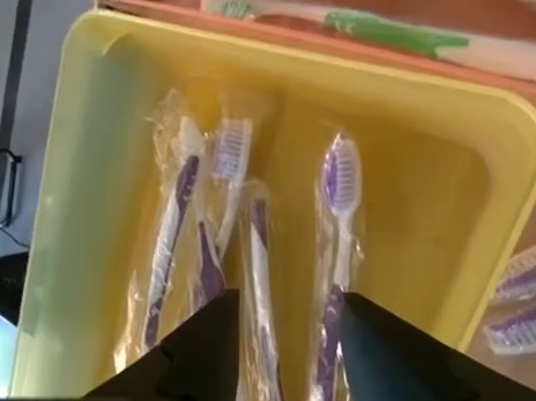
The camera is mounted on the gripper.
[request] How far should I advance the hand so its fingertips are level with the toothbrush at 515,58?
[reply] 7 cm.
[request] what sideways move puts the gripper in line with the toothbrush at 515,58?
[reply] 8 cm to the right.
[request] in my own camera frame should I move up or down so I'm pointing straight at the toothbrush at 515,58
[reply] Up.
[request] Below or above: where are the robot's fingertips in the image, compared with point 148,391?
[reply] Above.
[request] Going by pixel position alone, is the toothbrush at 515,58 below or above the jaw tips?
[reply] Above.
